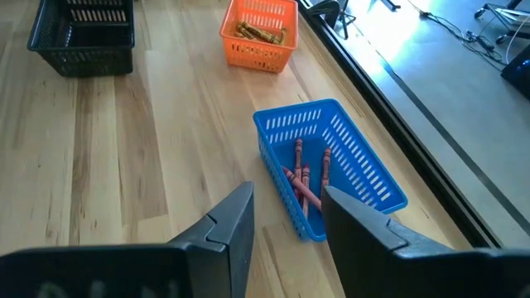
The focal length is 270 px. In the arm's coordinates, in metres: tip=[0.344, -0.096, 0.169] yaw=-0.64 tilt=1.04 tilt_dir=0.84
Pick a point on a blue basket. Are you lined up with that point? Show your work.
Blue basket: at (348, 161)
Where the gripper would land if lowered straight down: (252, 289)
Error right in the picture ~ 0.108 m
Error up in the picture ~ 0.140 m
Picture right, in the arm's axes = (cos(yaw), sin(yaw)) = (cos(-0.64), sin(-0.64)) = (0.802, -0.597)
Picture up, in the arm's axes = (-sin(yaw), cos(yaw)) = (0.597, 0.802)
Move = error right * picture right + error up * picture up = 0.108 * (0.802, -0.597) + 0.140 * (0.597, 0.802) = (0.170, 0.048) m
Goal = tip + move = (0.344, -0.096) + (0.170, 0.048) = (0.514, -0.048) m
Length of the move = sqrt(0.170**2 + 0.048**2) = 0.177 m
Lined up (within 0.02 m)? 0.177 >= 0.02, so no
